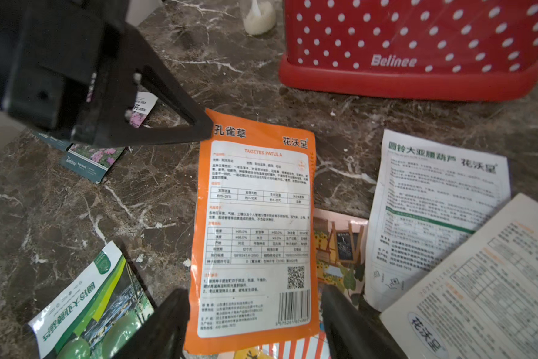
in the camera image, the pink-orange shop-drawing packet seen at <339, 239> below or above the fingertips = Above
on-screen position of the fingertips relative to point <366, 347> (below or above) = Above
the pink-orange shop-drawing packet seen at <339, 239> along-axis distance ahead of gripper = 9 centimetres
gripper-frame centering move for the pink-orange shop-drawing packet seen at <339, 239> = Right by 8 centimetres, down by 5 centimetres
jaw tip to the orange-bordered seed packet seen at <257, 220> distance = 7 centimetres
